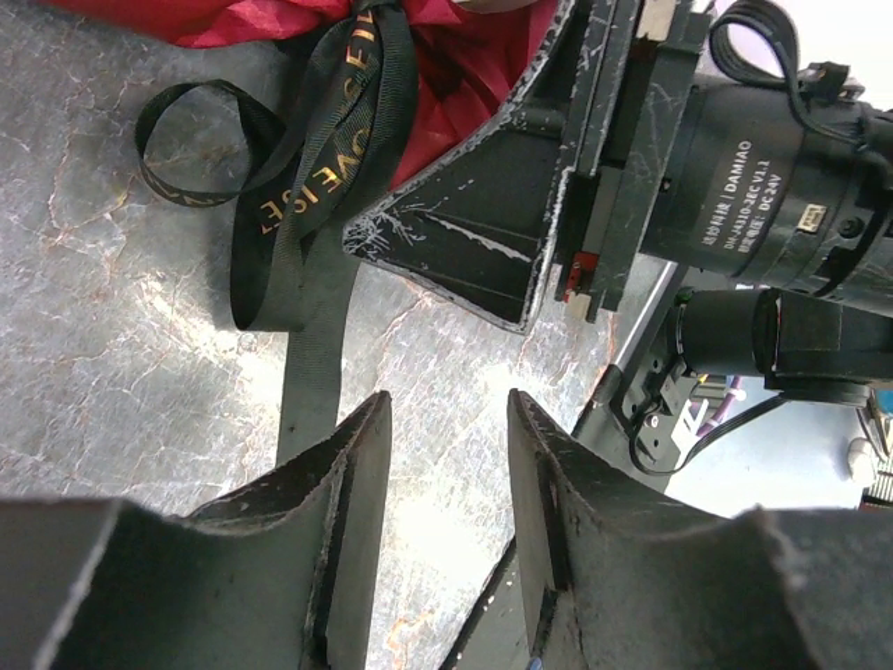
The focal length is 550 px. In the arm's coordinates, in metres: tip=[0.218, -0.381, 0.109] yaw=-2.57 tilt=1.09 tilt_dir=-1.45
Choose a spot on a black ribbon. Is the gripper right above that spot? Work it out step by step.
Black ribbon: at (324, 164)
Going straight down, the gripper lands at: (297, 391)
Offset right in the picture ≈ -0.013 m (measured parallel to the ground, though from here the point appears right of the landing spot)
Offset up in the picture ≈ 0.078 m
Picture right, in the arm's axes = (cos(yaw), sin(yaw)) = (cos(-2.57), sin(-2.57)) = (-0.841, -0.541)
Picture up, in the arm's axes = (-sin(yaw), cos(yaw)) = (0.541, -0.841)
Move = offset right × picture right + offset up × picture up = -0.013 × (-0.841, -0.541) + 0.078 × (0.541, -0.841) = (0.053, -0.059) m
Goal = tip + move = (0.218, -0.381) + (0.053, -0.059) = (0.271, -0.440) m
Distance to move = √(0.053² + (-0.059)²) = 0.079 m
Lined up (within 0.02 m)? 0.079 ≥ 0.02, so no
